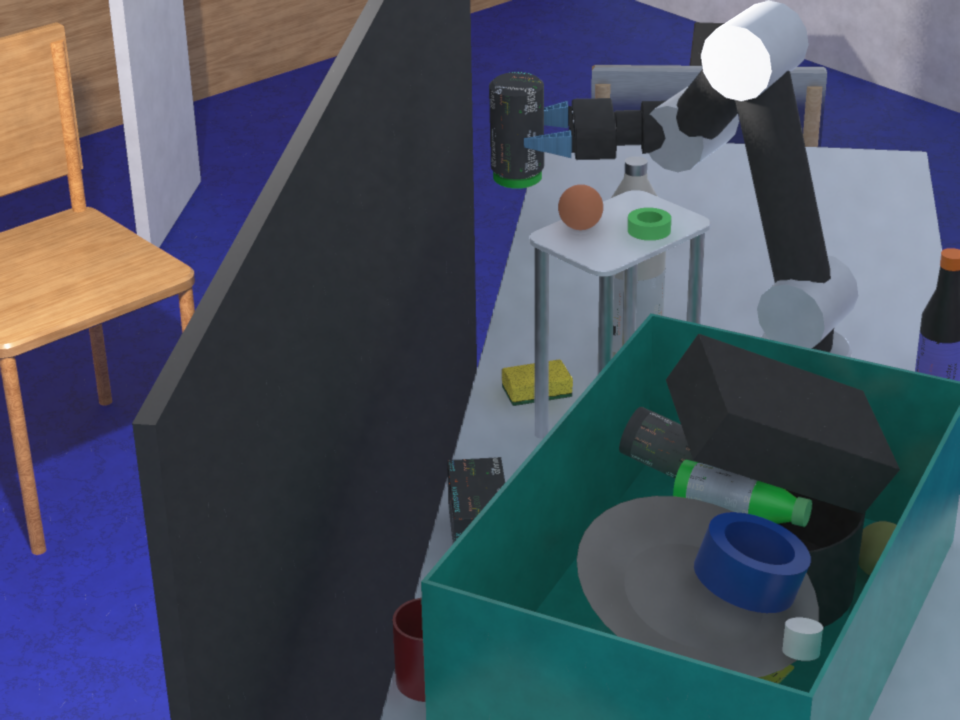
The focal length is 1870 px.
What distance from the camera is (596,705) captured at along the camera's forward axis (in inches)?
71.37

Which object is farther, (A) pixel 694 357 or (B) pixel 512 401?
(B) pixel 512 401

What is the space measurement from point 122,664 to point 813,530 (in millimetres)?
1494

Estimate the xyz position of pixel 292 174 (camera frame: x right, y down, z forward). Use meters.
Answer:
(-0.199, -0.197, 1.991)

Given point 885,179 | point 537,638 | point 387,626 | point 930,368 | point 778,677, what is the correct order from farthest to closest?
point 885,179
point 387,626
point 930,368
point 778,677
point 537,638

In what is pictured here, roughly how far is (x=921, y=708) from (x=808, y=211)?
2.457ft

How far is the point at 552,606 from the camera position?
7.069 feet

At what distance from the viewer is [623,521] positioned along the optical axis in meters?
1.98

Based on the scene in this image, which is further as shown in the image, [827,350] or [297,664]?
[827,350]

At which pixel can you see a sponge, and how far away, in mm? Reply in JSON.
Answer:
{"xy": [524, 382], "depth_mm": 2532}

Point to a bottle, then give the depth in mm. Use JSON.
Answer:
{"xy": [740, 494], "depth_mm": 2044}

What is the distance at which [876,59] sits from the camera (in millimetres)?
5473

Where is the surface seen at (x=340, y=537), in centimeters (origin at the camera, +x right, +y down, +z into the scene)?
(-17.6, 22.4, 236.3)

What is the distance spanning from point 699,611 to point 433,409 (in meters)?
1.21

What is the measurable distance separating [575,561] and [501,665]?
398 millimetres

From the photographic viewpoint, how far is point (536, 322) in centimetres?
238.2

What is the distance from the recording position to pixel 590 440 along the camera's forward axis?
2190 millimetres

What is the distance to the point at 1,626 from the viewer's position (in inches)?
132.70

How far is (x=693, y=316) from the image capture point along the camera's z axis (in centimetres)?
240.5
